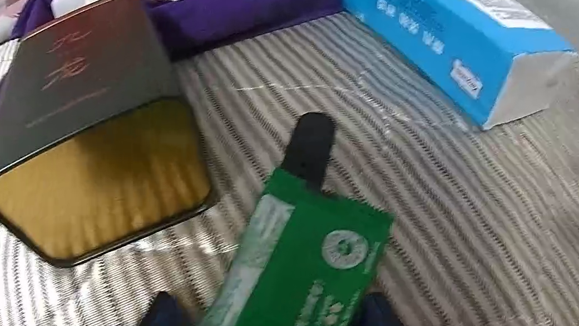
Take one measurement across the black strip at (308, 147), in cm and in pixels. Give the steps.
Real size ≈ 2.1 cm
Edge pixels: (289, 141), (330, 155)
Size in the image = √((330 − 289)² + (155 − 141)²) = 43 px
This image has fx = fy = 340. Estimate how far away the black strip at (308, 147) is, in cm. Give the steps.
Depth = focal length × real size ÷ size in the image = 340 × 2.1 ÷ 43 = 16.6 cm
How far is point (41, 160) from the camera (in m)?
0.086
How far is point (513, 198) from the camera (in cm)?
14.4
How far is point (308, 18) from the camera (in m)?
0.230
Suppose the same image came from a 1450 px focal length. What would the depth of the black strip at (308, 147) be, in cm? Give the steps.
Depth = focal length × real size ÷ size in the image = 1450 × 2.1 ÷ 43 = 70.8 cm
